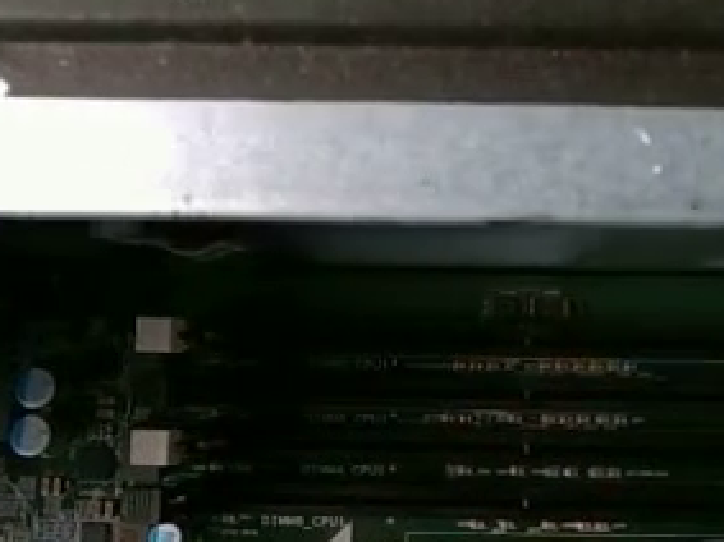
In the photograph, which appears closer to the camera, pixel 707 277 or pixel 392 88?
pixel 392 88

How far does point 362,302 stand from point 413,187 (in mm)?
150

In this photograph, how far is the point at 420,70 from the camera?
5.6 cm

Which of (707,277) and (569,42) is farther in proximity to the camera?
(707,277)

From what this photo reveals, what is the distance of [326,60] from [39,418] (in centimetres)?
16.3

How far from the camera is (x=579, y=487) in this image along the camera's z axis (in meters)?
0.197

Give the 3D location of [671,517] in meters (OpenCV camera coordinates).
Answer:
(0.060, 0.048, 0.194)

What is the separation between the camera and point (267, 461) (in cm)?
20.5

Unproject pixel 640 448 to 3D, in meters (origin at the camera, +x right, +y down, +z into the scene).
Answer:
(0.054, 0.035, 0.195)

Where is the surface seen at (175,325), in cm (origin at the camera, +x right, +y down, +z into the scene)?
(-3.4, 1.0, 19.3)

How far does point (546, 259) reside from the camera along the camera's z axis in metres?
0.197

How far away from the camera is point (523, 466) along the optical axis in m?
0.198

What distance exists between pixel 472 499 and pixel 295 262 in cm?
5.8

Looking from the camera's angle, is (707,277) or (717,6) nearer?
(717,6)

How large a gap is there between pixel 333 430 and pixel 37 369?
58mm

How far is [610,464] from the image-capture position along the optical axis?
19.6 centimetres

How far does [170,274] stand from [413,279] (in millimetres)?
49

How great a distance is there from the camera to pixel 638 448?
195 millimetres

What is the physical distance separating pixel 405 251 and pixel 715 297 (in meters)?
0.063

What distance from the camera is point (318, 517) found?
0.204 metres

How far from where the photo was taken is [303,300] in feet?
0.681
